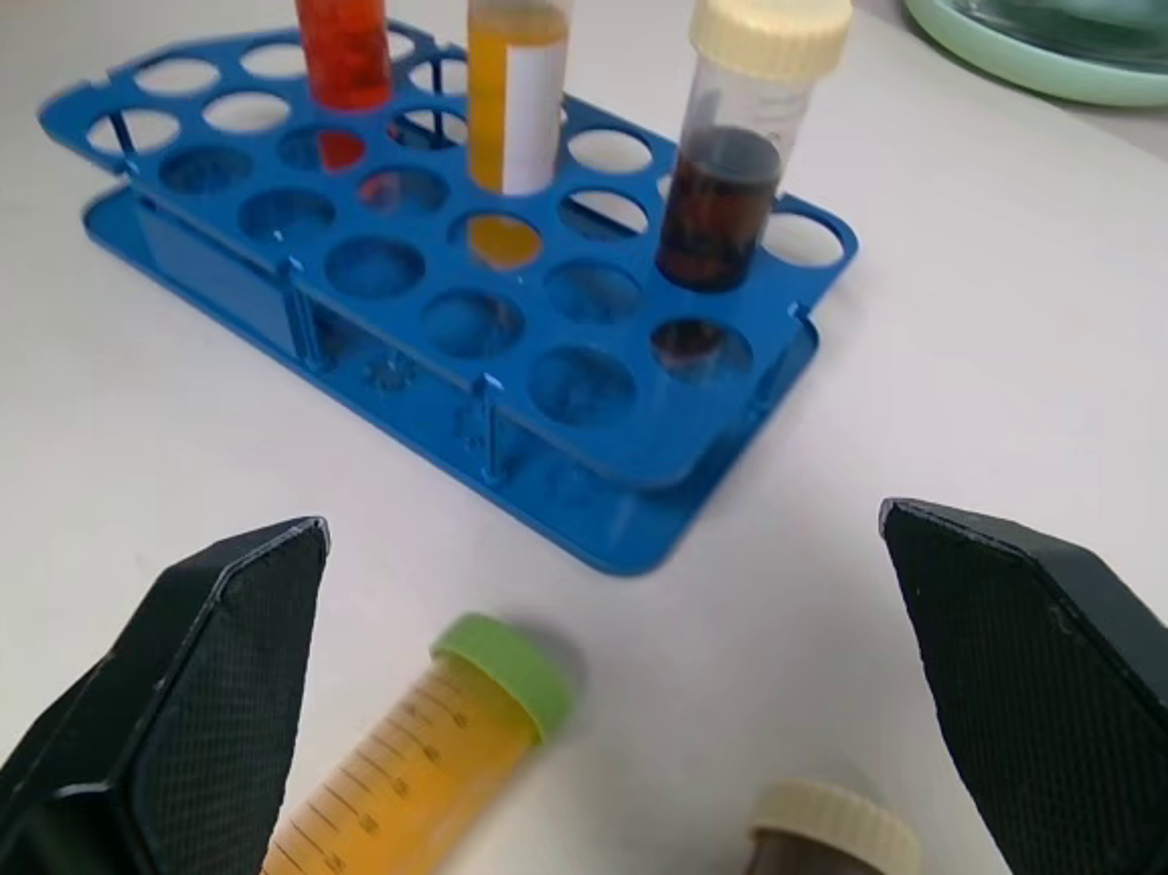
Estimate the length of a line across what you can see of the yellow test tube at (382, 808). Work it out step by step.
True size ≈ 2.8 cm
Edges: (338, 770), (440, 858)
Size in the image = √((440 - 338)² + (858 - 770)²) = 135 px
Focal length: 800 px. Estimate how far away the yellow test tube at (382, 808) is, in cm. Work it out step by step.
Distance = focal length · true size / size in the image = 800 · 2.8 / 135 = 16.6 cm
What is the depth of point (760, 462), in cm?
24.0
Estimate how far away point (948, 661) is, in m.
0.09
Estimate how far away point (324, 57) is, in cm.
25.1
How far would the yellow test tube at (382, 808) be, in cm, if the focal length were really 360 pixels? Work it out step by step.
Distance = focal length · true size / size in the image = 360 · 2.8 / 135 = 7.5 cm
